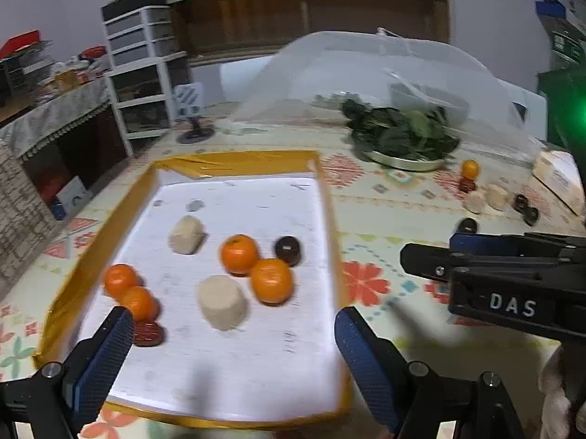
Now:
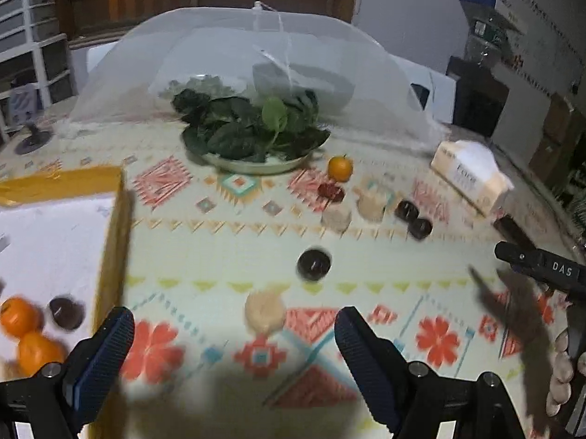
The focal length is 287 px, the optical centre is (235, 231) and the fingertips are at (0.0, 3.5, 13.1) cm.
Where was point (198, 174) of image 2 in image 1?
[367, 167]
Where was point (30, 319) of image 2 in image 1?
[254, 254]
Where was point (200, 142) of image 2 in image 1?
[364, 143]
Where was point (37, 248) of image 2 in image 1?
[238, 209]
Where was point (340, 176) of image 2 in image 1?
[469, 176]
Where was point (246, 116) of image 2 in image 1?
[402, 123]
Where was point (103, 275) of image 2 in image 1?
[328, 224]
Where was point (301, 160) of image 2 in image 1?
[441, 162]
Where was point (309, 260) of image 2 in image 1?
[464, 227]
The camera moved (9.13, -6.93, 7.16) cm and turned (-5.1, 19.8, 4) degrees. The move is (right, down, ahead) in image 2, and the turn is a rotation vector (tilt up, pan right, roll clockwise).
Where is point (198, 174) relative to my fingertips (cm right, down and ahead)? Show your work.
Match in image 1: (367, 167)
Lens distortion: too large to triangulate
Estimated depth ≈ 34.4 cm
Right of the camera = (x - centre x) · depth / focal length = (198 - 235) · 34.4 / 287 = -4.4 cm
Down from the camera = (y - centre y) · depth / focal length = (174 - 231) · 34.4 / 287 = -6.8 cm
Offset = (right, down, depth) - fingertips = (-4.4, -6.8, 34.4) - (0.0, 3.5, 13.1) = (-4.4, -10.3, 21.3) cm
If I closed now, would that point be between the fingertips? no
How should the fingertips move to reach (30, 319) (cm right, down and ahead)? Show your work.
Match in image 1: (254, 254)
Lens distortion: too large to triangulate
Estimated depth ≈ 17.2 cm
Right of the camera ≈ -15.8 cm
Down from the camera ≈ 6.8 cm
Offset = (right, down, depth) - fingertips = (-15.8, 6.8, 17.2) - (0.0, 3.5, 13.1) = (-15.8, 3.3, 4.1) cm
If I closed now, would that point be between the fingertips? no
